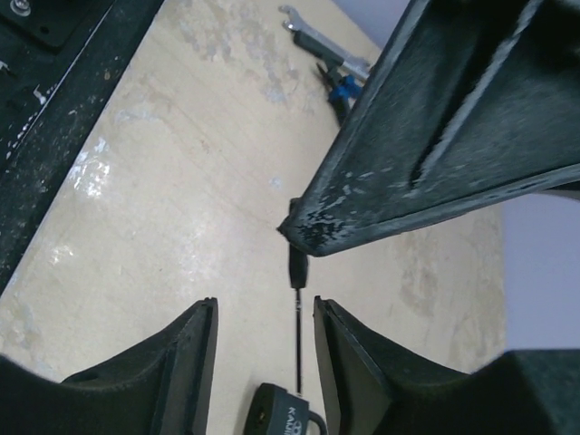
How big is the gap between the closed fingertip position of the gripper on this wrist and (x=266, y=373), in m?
0.24

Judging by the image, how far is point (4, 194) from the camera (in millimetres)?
262

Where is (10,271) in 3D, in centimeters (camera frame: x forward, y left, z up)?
(25.5, 18.9, -3.6)

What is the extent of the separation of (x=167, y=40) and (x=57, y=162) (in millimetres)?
170

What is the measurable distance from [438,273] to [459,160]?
1.722 ft

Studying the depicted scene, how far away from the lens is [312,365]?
1.294 feet

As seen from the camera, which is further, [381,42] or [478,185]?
[381,42]

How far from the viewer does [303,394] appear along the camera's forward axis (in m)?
0.38

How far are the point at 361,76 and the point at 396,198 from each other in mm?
508

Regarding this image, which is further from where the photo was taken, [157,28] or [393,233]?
[157,28]

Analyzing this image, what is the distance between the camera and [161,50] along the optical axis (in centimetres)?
37.4

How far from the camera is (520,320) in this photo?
68.9 centimetres

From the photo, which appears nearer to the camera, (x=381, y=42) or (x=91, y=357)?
(x=91, y=357)

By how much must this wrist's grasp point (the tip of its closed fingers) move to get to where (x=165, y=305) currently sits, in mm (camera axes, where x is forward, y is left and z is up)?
(168, 92, -34)

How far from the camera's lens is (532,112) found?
106 mm

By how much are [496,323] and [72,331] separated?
653mm

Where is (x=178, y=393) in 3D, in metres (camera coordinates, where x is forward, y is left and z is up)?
(0.073, 0.021, -0.034)

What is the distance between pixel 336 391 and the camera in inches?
3.48

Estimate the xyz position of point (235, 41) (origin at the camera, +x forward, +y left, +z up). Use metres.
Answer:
(0.443, 0.063, 0.199)

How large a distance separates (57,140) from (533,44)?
1.015 feet

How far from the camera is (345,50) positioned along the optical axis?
0.58 m

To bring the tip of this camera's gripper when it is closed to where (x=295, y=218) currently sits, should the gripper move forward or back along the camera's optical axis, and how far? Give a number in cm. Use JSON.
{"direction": "back", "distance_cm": 2.9}

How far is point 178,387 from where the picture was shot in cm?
7.4

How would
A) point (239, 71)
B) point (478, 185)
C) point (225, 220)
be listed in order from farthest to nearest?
point (239, 71), point (225, 220), point (478, 185)

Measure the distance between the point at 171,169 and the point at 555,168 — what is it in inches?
11.87

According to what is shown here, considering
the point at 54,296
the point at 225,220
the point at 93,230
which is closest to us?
the point at 54,296

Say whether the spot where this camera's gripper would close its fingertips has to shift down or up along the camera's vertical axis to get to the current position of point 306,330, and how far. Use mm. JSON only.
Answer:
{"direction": "down", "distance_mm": 78}
